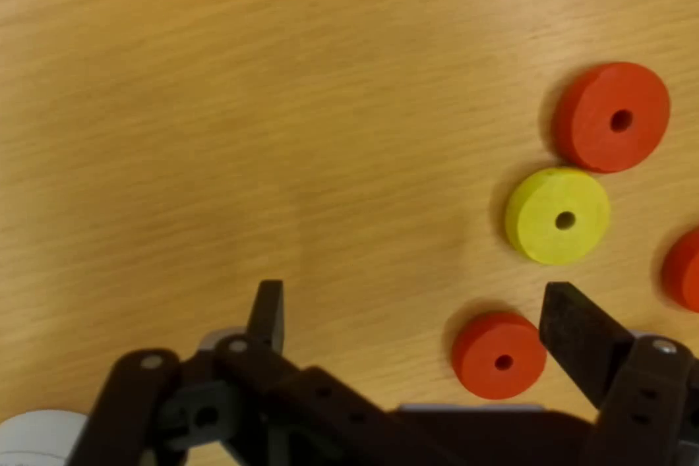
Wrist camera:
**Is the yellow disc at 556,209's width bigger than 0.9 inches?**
yep

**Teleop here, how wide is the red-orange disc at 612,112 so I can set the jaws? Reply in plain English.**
The real width of the red-orange disc at 612,112 is roughly 1.5 inches.

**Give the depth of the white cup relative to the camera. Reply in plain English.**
Seen from the camera, the white cup lies at a depth of 6.9 inches.

